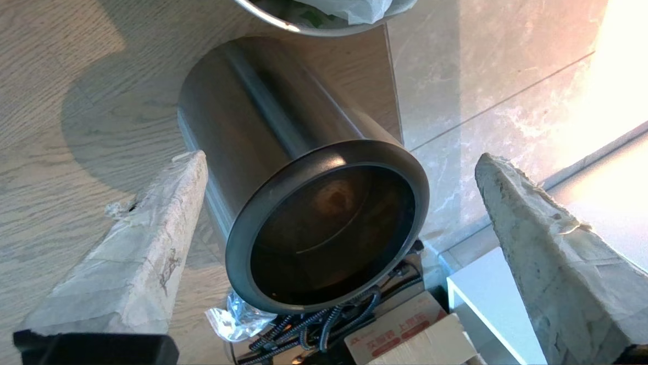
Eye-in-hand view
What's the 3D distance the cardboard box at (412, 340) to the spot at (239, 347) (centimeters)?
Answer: around 46.4 cm
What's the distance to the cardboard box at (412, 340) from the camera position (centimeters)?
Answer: around 96.8 cm
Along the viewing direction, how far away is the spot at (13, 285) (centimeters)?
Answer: around 56.8 cm
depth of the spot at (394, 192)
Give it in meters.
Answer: around 0.353 m
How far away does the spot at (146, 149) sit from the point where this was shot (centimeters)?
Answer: around 53.0 cm
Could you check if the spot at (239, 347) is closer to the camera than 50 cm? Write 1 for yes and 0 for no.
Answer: 0
